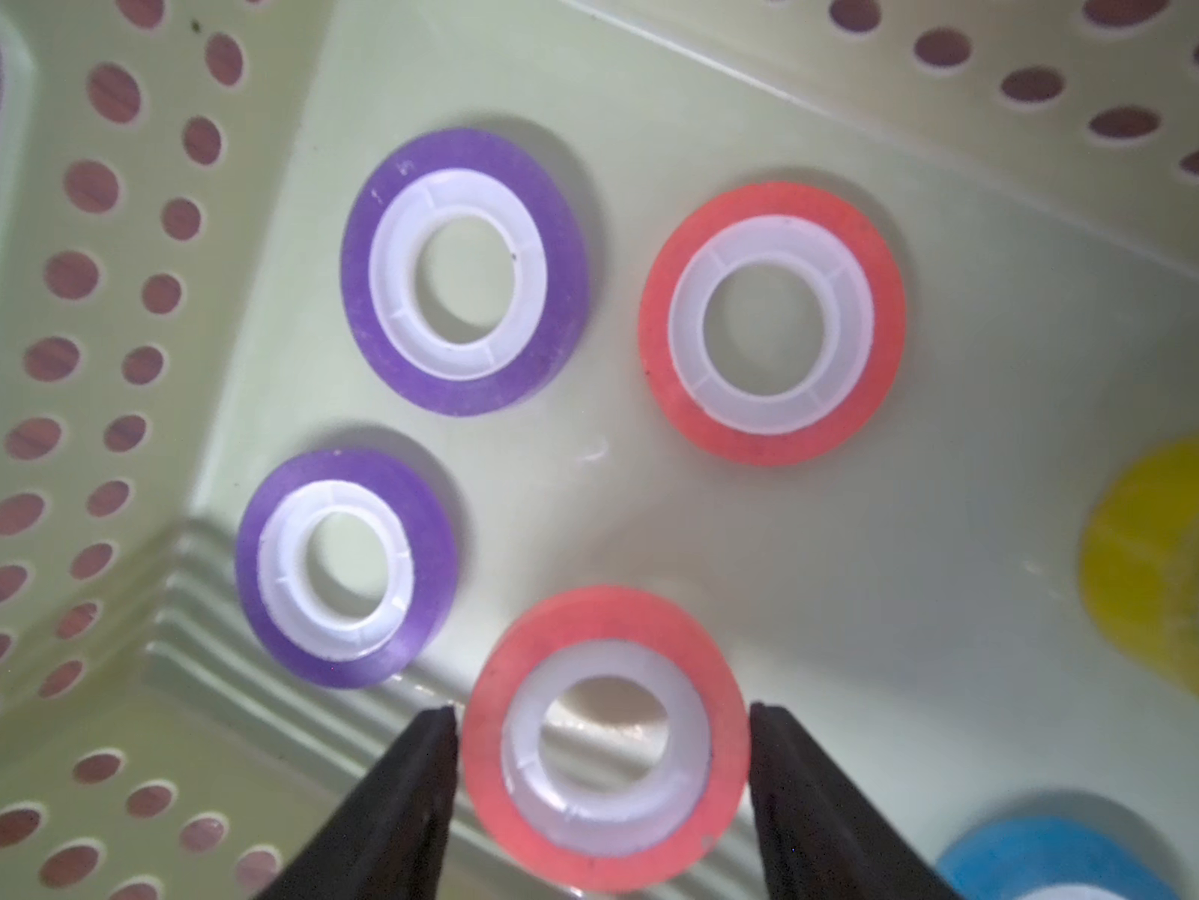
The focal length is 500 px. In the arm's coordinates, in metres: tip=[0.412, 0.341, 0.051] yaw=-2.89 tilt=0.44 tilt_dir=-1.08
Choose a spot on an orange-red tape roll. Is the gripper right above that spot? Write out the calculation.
Orange-red tape roll: at (617, 616)
Where the gripper would land: (613, 671)
Error right in the image ≈ 0.003 m
Error up in the image ≈ 0.023 m
Image right, in the arm's axes = (cos(yaw), sin(yaw)) = (cos(-2.89), sin(-2.89)) = (-0.969, -0.249)
Image up, in the arm's axes = (-sin(yaw), cos(yaw)) = (0.249, -0.969)
Move = error right * image right + error up * image up = 0.003 * (-0.969, -0.249) + 0.023 * (0.249, -0.969) = (0.003, -0.023) m
Target = tip + move = (0.412, 0.341) + (0.003, -0.023) = (0.415, 0.318) m
Distance to move = sqrt(0.003^2 + (-0.023)^2) = 0.023 m
Lined up (within 0.02 m)? 0.023 >= 0.02, so no
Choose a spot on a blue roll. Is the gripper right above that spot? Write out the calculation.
Blue roll: at (1038, 849)
Where the gripper would land: (613, 671)
Error right in the image ≈ 0.095 m
Error up in the image ≈ -0.032 m
Image right, in the arm's axes = (cos(yaw), sin(yaw)) = (cos(-2.89), sin(-2.89)) = (-0.969, -0.249)
Image up, in the arm's axes = (-sin(yaw), cos(yaw)) = (0.249, -0.969)
Move = error right * image right + error up * image up = 0.095 * (-0.969, -0.249) + (-0.032) * (0.249, -0.969) = (-0.100, 0.007) m
Target = tip + move = (0.412, 0.341) + (-0.100, 0.007) = (0.312, 0.348) m
Distance to move = sqrt((-0.100)^2 + 0.007^2) = 0.100 m
Lined up (within 0.02 m)? 0.100 >= 0.02, so no
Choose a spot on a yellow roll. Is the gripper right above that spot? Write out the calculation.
Yellow roll: at (1146, 545)
Where the gripper would land: (613, 671)
Error right in the image ≈ 0.103 m
Error up in the image ≈ 0.034 m
Image right, in the arm's axes = (cos(yaw), sin(yaw)) = (cos(-2.89), sin(-2.89)) = (-0.969, -0.249)
Image up, in the arm's axes = (-sin(yaw), cos(yaw)) = (0.249, -0.969)
Move = error right * image right + error up * image up = 0.103 * (-0.969, -0.249) + 0.034 * (0.249, -0.969) = (-0.091, -0.059) m
Target = tip + move = (0.412, 0.341) + (-0.091, -0.059) = (0.321, 0.282) m
Distance to move = sqrt((-0.091)^2 + (-0.059)^2) = 0.108 m
Lined up (within 0.02 m)? 0.108 >= 0.02, so no
